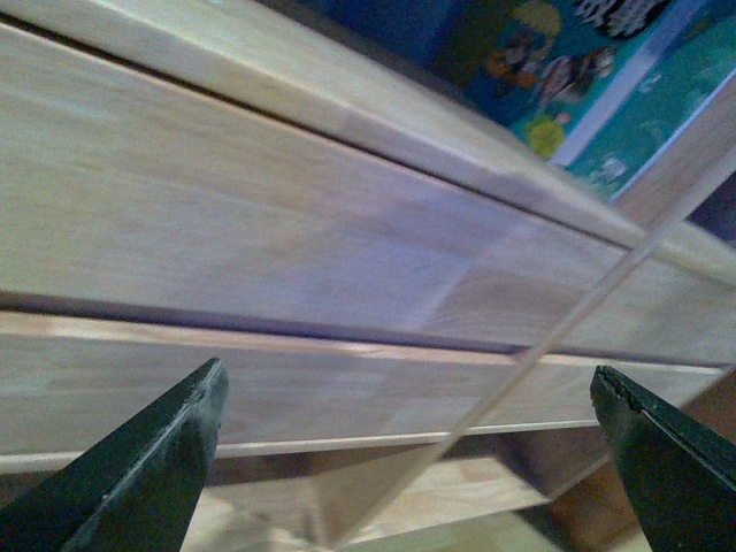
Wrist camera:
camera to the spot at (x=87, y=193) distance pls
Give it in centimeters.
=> 21.2
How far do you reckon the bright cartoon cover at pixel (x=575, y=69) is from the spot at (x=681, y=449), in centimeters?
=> 44.0
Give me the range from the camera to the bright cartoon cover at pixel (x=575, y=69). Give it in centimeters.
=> 42.4
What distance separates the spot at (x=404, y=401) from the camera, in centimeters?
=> 46.1
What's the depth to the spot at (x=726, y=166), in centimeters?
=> 37.4
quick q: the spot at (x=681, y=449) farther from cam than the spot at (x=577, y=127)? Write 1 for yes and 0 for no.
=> 0
